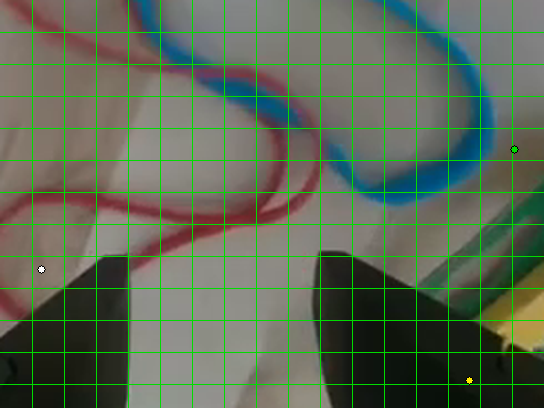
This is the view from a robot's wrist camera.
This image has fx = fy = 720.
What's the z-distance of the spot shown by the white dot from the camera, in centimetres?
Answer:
15
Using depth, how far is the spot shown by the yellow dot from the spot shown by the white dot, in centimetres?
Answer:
10
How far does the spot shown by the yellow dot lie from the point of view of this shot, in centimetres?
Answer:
7
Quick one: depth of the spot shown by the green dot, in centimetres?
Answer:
14
